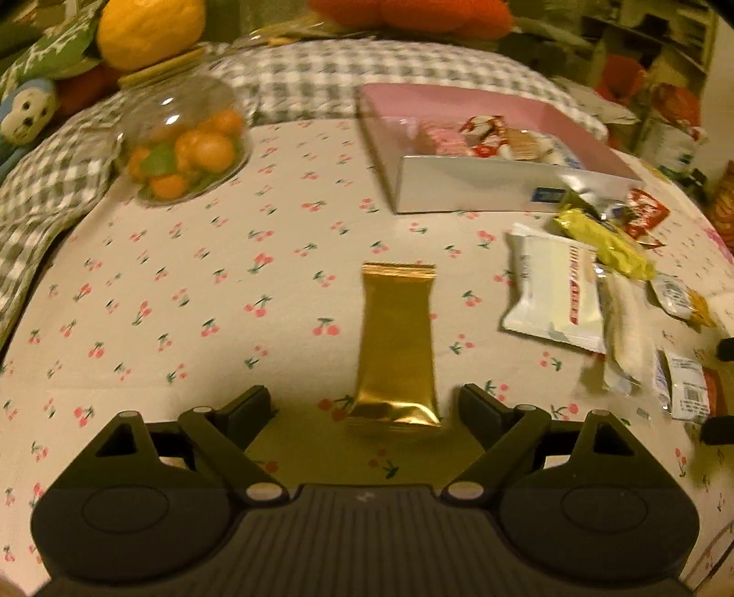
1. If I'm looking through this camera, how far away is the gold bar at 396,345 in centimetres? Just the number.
16.3
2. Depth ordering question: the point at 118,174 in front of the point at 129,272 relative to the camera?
no
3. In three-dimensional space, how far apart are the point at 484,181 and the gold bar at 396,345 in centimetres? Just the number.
13.8
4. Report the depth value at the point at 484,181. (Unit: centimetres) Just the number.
21.6
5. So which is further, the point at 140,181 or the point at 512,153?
point at 512,153
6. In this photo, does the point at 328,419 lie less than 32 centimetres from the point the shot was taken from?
yes
